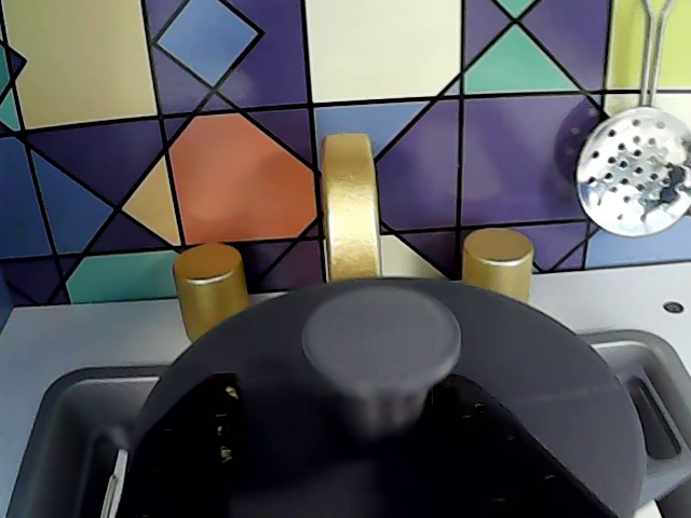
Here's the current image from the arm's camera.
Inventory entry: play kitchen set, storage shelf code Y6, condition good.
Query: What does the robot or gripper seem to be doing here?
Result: Handling a lid over the sink.
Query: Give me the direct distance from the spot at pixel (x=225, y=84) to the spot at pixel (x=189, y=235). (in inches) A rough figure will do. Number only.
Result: 3
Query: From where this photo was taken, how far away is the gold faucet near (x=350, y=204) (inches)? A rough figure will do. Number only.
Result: 8
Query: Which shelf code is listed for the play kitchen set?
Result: The listed shelf code is Y6.
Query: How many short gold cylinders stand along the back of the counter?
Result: There are two short gold cylinders.
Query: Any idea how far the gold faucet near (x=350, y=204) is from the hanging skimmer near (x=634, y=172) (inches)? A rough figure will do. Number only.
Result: 5
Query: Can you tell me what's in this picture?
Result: A dark gray round lid with a knob is close to the camera over a toy-like kitchen sink, with gold fixtures and a colorful geometric tiled backdrop behind it.
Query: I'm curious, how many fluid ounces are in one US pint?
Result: There are 16 US fluid ounces in one US pint.
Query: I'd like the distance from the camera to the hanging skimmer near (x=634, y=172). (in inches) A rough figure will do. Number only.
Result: 11
